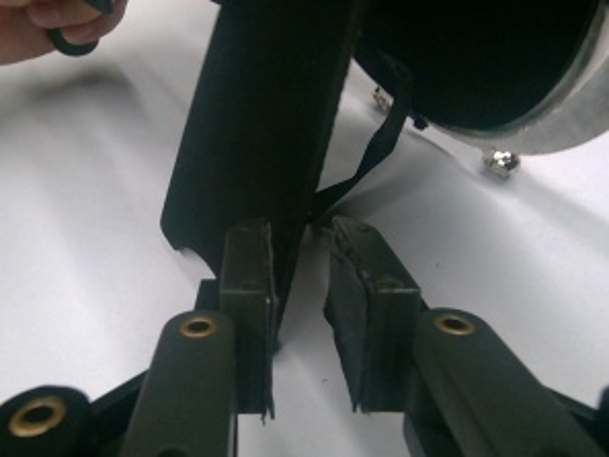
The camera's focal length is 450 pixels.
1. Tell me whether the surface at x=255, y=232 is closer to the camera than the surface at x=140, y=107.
Yes.
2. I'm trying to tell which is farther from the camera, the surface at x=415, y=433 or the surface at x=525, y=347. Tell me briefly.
The surface at x=525, y=347 is the more distant one.
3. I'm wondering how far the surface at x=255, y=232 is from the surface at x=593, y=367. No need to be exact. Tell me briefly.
approx 10 centimetres
